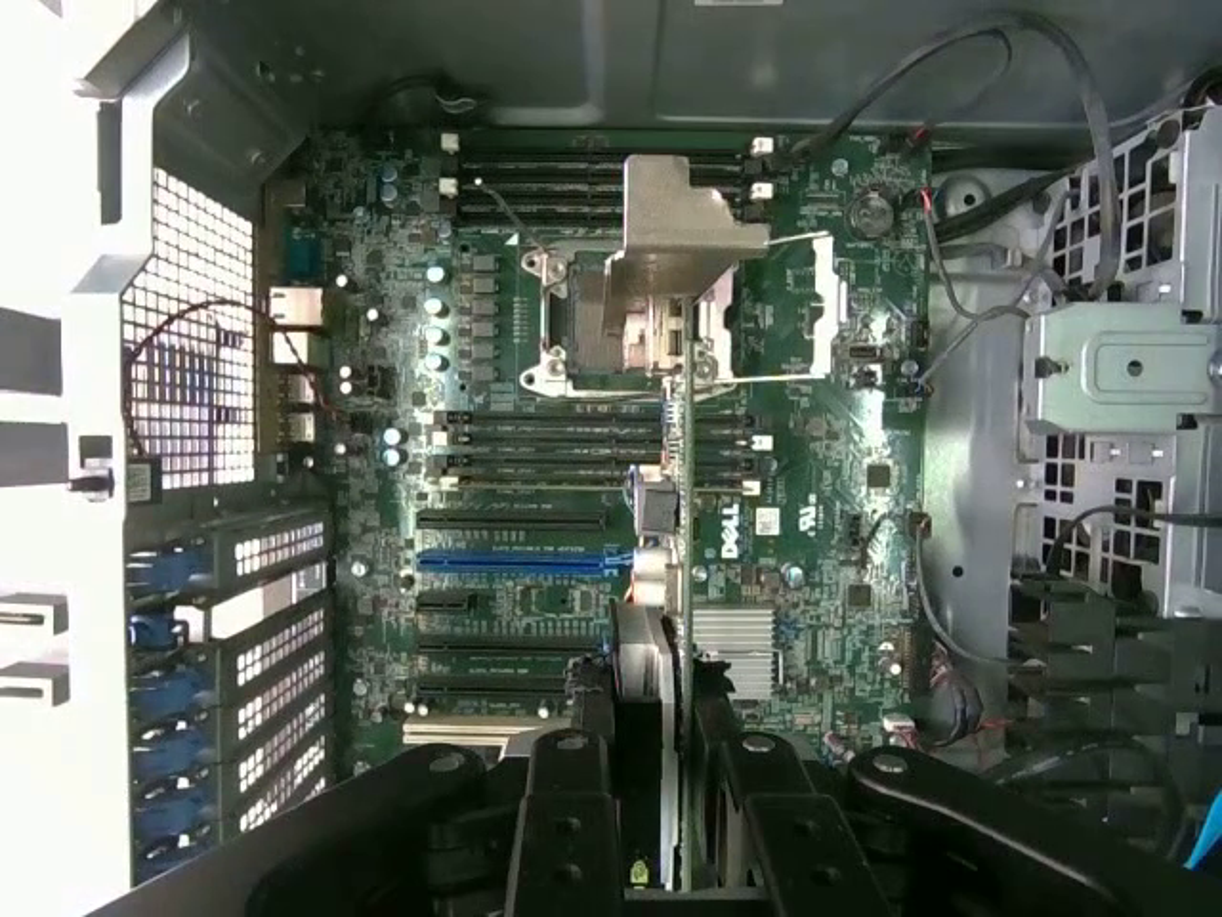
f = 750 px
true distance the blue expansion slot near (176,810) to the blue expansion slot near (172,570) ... 0.080 metres
